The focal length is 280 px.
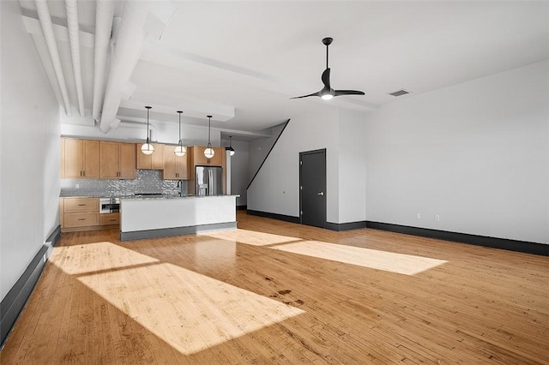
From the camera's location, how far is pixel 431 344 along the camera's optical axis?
83.1 inches

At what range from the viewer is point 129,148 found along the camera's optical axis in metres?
8.09

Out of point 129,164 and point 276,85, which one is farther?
point 129,164

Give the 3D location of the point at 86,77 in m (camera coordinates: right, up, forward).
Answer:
(-3.38, 1.89, 5.08)

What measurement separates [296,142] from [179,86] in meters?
3.86

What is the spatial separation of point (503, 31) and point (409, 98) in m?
2.87

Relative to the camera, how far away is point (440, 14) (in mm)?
3354

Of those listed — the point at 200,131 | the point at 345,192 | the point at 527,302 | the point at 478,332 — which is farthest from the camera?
the point at 200,131

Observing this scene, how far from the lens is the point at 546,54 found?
174 inches

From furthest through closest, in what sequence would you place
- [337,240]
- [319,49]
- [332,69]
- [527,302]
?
[337,240], [332,69], [319,49], [527,302]

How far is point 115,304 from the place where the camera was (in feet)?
9.25

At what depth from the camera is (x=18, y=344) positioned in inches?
84.3

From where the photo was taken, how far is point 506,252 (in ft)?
16.2

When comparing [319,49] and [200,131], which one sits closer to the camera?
[319,49]

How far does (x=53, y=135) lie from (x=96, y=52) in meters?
3.26

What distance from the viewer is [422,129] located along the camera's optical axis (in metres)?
6.40

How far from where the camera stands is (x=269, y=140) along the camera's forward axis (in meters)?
11.3

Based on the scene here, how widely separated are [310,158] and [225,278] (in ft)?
16.8

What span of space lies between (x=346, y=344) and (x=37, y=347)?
2.29m

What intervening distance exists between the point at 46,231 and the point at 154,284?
3.04 metres

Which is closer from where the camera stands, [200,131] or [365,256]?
[365,256]

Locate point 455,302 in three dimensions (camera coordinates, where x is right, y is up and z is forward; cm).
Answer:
(184, -122, 289)

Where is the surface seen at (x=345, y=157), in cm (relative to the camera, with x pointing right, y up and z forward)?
(182, 65, 729)
